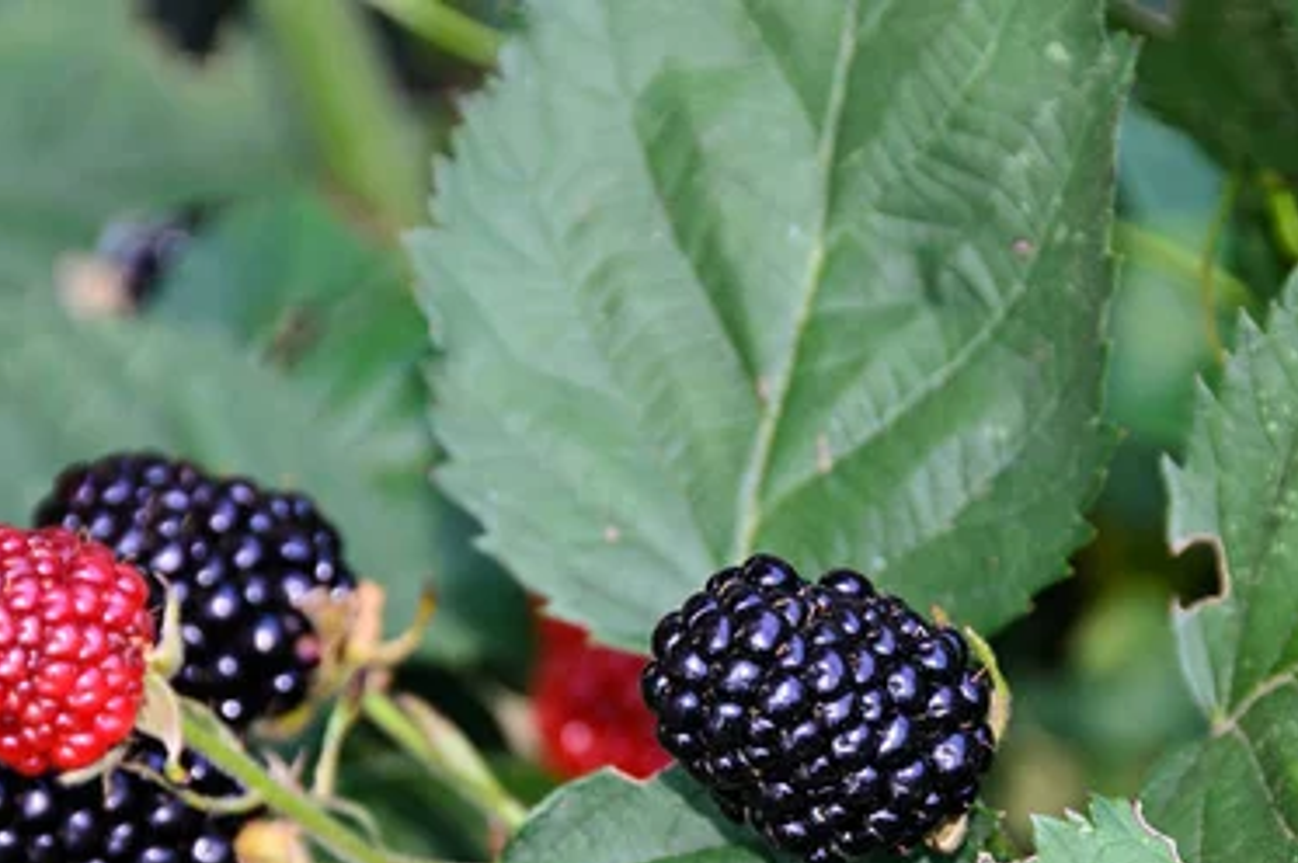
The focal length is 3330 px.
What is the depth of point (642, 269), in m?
0.264
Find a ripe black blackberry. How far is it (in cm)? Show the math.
Position in the image: (819, 711)
Endpoints: (655, 635), (979, 784)
Span in the image = √((979 − 655)² + (784 − 635)²) = 357 px
Actual span ≈ 2.4 cm
Distance = focal length × actual span ÷ span in the image = 3330 × 2.4 ÷ 357 = 22.4 cm
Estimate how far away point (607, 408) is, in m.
0.267
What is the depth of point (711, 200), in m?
0.263
